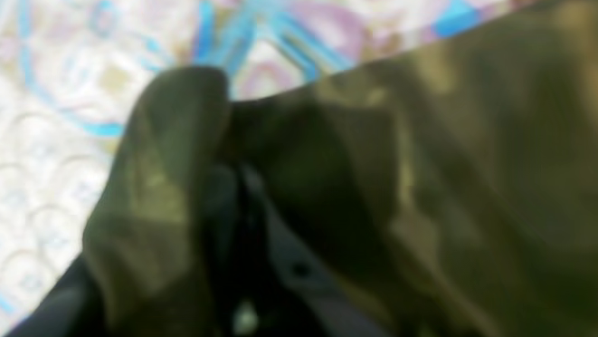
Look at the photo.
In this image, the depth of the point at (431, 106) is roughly 15.7 cm.
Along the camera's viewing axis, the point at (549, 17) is 15.3 cm out.
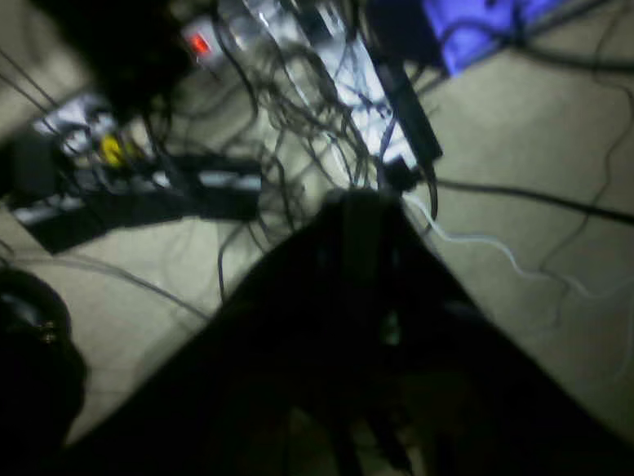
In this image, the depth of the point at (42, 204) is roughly 62.3 cm.
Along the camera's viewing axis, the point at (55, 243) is 64.8 cm out.
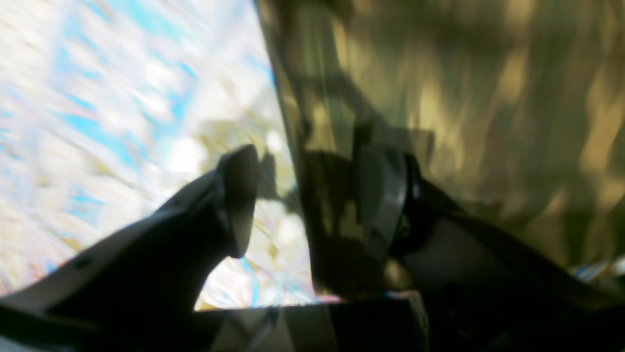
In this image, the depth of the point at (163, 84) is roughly 13.6 cm.
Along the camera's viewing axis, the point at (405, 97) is 13.3 cm out.
